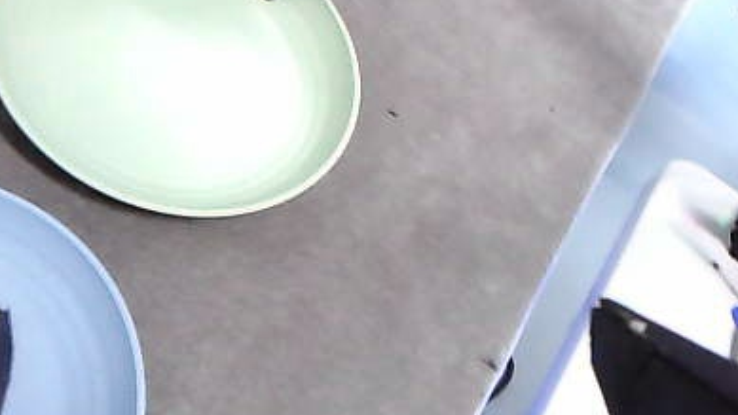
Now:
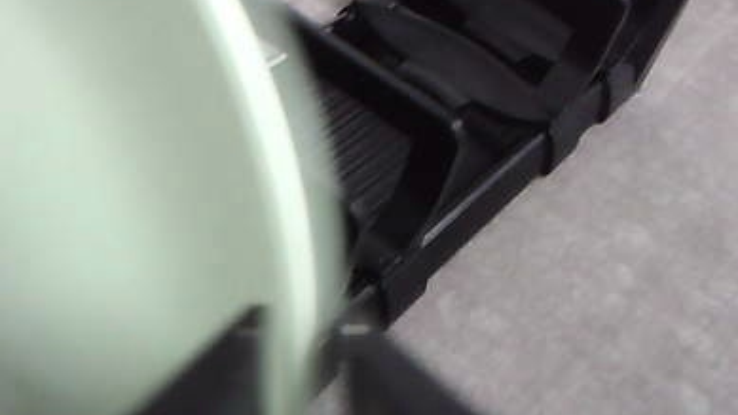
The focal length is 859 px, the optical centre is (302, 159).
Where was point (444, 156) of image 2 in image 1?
out of view
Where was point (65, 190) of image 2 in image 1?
out of view
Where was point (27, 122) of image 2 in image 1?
out of view
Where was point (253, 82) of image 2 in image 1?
out of view
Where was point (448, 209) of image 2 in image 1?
out of view
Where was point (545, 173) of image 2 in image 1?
out of view
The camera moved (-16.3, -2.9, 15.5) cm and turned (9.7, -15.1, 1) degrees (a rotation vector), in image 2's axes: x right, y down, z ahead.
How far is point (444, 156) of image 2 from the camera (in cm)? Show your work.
In image 1: out of view, so can't triangulate
Depth ≈ 26.6 cm
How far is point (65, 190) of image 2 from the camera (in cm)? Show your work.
In image 1: out of view, so can't triangulate
Depth ≈ 16.4 cm
